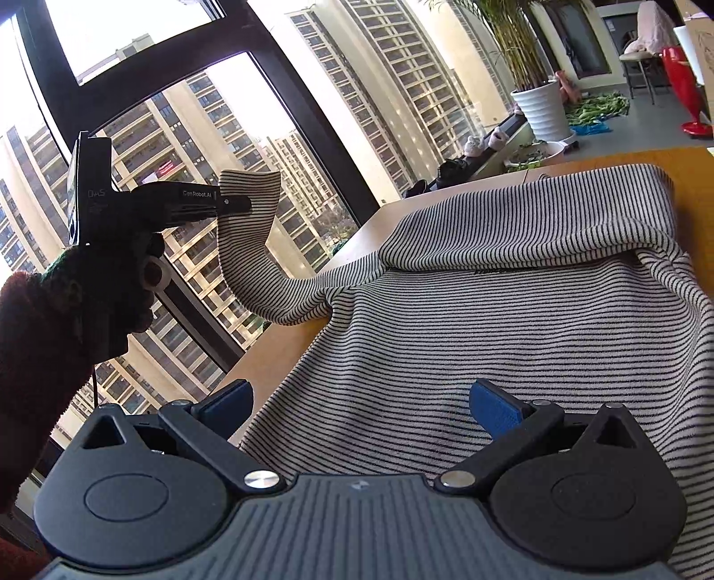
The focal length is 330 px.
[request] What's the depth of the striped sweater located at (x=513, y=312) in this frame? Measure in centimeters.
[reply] Around 20.5 centimeters.
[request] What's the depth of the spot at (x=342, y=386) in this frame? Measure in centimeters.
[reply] Around 23.9 centimeters.
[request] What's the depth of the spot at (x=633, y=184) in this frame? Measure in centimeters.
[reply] Around 18.2 centimeters.
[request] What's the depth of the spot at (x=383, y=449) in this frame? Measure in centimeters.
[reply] Around 17.8 centimeters.
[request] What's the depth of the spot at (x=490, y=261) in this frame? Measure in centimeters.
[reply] Around 24.7 centimeters.
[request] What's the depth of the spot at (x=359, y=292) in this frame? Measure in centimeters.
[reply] Around 32.3 centimeters.
